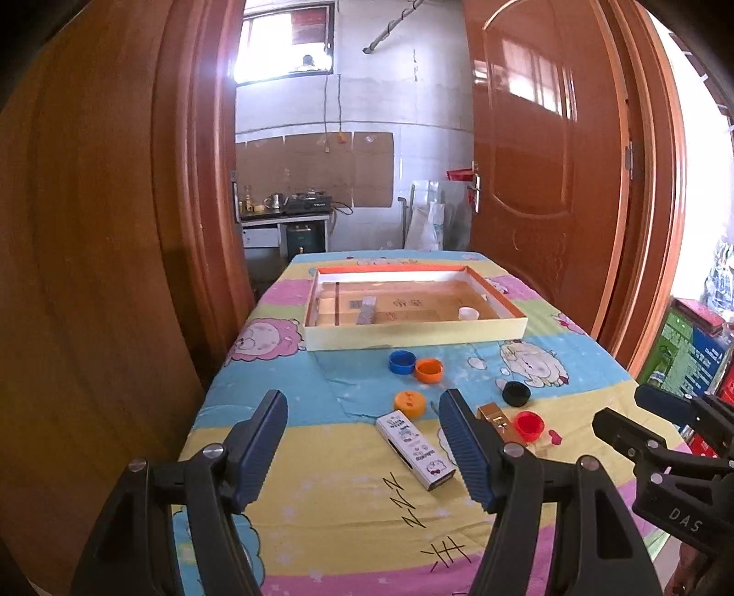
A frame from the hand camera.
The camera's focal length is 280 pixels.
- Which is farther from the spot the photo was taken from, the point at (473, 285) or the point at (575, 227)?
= point at (575, 227)
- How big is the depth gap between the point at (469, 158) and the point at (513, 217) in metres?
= 1.157
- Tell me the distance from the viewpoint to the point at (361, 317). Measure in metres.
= 0.365
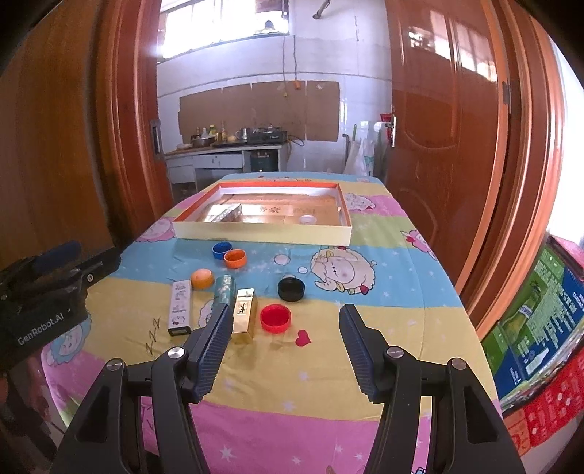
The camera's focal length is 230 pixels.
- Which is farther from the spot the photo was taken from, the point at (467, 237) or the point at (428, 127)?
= point at (428, 127)
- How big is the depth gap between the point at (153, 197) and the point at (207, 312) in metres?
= 0.200
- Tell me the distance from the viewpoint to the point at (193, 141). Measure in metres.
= 1.867
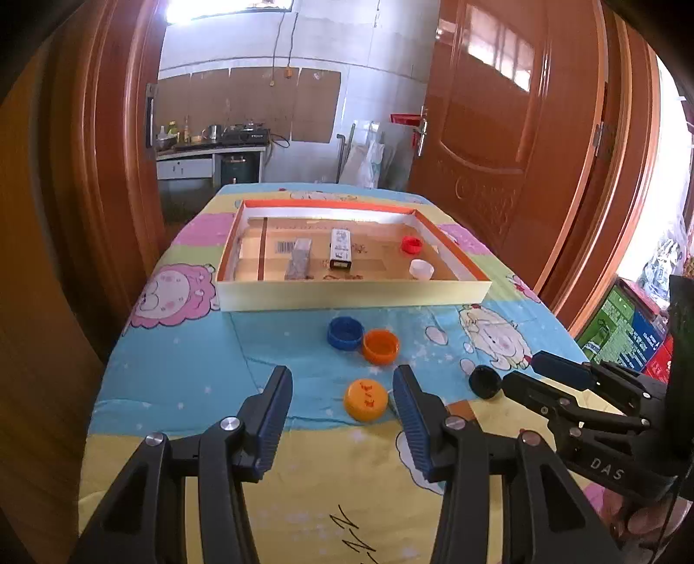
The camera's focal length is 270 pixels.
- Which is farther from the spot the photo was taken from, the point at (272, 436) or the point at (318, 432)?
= point at (318, 432)
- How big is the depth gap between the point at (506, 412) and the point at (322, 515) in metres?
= 0.067
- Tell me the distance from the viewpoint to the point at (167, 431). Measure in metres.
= 0.129
